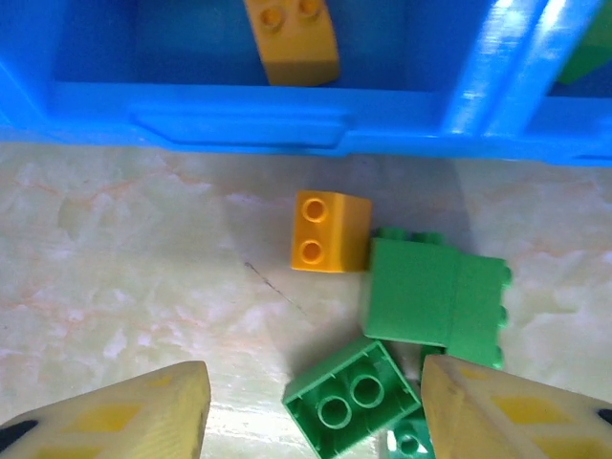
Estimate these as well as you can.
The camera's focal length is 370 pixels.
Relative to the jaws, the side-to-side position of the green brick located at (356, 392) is 1.8 cm to the right.
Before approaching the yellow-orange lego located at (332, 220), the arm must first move 0.7 cm to the right and 1.5 cm up.
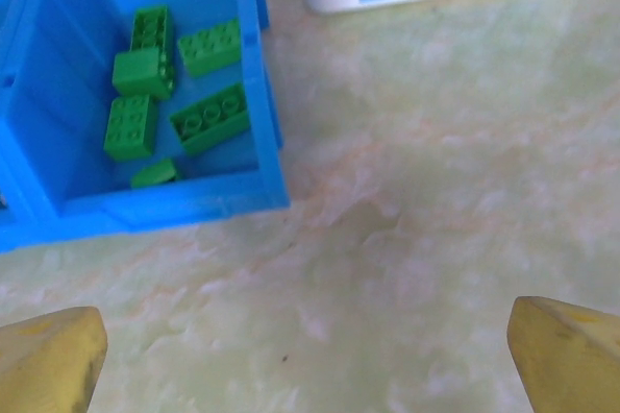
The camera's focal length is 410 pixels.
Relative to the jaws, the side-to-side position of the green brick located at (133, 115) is 13.3 cm to the left.
